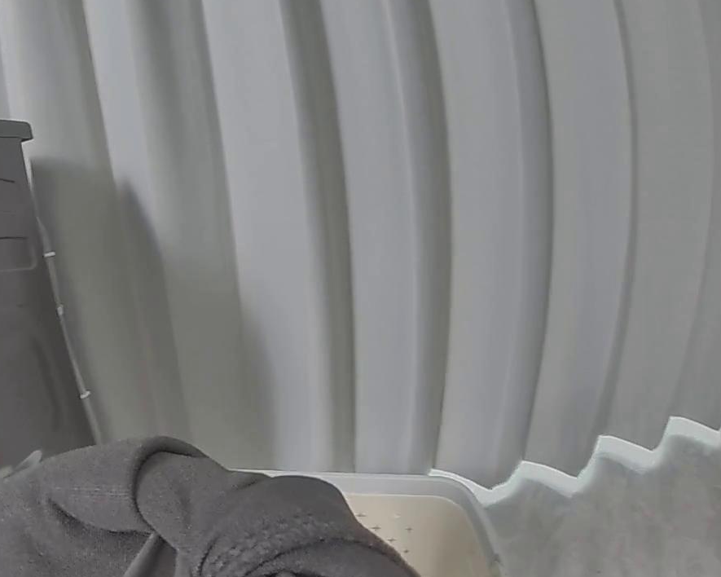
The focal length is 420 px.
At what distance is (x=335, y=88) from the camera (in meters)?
0.70

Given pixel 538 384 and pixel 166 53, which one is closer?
pixel 166 53

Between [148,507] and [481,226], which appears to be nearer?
[148,507]

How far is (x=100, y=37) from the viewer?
23.87 inches

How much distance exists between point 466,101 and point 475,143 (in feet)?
0.23

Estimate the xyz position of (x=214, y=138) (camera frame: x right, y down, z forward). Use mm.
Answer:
(-251, -279, 716)

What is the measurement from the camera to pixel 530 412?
3.013ft

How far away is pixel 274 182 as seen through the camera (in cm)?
71.0

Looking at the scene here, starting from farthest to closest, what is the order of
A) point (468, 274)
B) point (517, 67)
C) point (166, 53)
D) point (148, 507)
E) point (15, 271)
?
1. point (468, 274)
2. point (517, 67)
3. point (166, 53)
4. point (15, 271)
5. point (148, 507)

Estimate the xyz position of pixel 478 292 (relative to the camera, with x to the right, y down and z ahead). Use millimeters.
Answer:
(219, 8, 817)

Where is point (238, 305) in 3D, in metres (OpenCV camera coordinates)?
(-0.234, 0.033, 0.805)

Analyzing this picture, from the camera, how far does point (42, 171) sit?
1.952ft

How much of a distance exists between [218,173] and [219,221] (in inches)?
3.54

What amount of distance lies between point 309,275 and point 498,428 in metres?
0.51

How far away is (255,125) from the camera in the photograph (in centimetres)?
68.8

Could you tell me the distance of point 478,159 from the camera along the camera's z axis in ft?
2.46

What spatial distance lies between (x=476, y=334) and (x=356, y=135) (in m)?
0.42

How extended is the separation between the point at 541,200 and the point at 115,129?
79.0cm

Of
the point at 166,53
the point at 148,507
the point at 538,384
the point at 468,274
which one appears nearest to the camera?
the point at 148,507

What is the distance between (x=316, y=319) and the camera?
2.519 ft

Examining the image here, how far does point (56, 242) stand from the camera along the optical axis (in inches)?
24.83

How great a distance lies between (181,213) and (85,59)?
0.37 m

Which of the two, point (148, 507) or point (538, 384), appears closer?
point (148, 507)
